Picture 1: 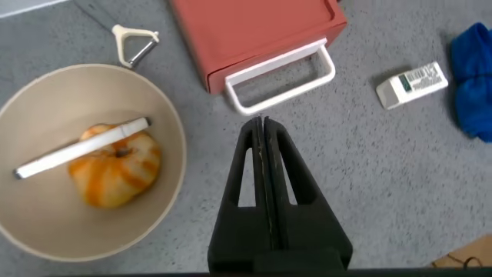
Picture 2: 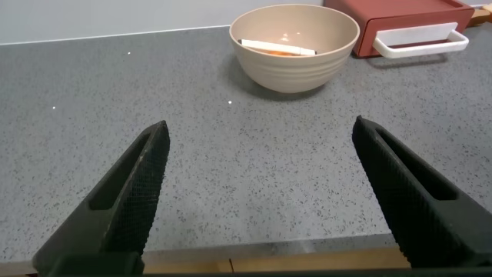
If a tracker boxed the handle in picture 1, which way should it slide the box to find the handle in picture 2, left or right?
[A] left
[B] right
[B]
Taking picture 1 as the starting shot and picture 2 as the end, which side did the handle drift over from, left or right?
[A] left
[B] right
[A]
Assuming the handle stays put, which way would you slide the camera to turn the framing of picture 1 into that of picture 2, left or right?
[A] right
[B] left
[B]
